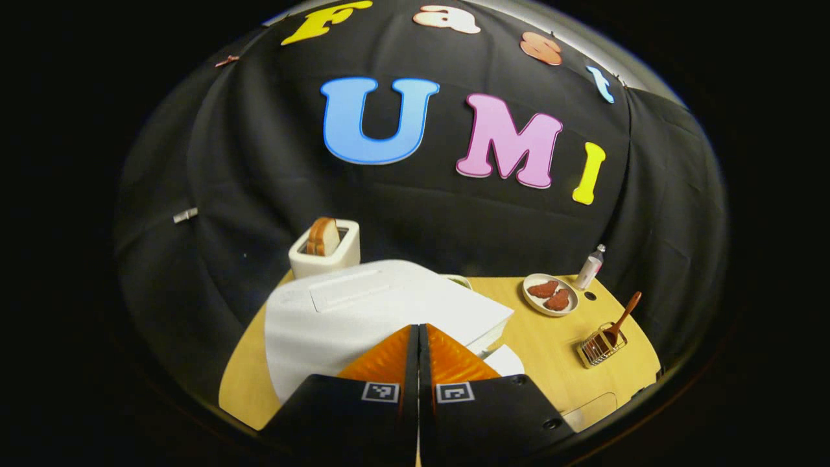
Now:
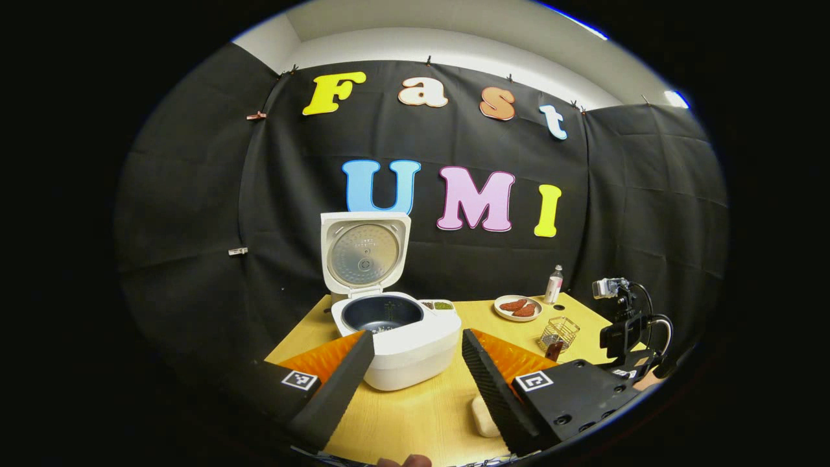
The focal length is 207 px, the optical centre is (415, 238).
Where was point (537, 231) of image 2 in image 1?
[575, 195]
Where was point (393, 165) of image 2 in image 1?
[398, 83]
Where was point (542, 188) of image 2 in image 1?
[588, 146]
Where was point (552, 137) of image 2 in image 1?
[601, 97]
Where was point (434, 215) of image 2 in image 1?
[453, 153]
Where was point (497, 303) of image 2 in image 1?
[525, 286]
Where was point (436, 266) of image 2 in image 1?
[450, 224]
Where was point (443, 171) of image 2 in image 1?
[472, 98]
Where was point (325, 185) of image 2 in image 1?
[297, 115]
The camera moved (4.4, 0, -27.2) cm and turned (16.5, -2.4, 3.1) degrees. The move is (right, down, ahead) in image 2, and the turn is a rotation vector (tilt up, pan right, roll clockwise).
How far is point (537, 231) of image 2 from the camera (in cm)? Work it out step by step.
Same point in image 1: (575, 195)
Lens distortion: too large to triangulate
Depth: about 88.2 cm
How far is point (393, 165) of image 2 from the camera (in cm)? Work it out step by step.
Same point in image 1: (398, 83)
Lens distortion: too large to triangulate
Depth: about 79.2 cm
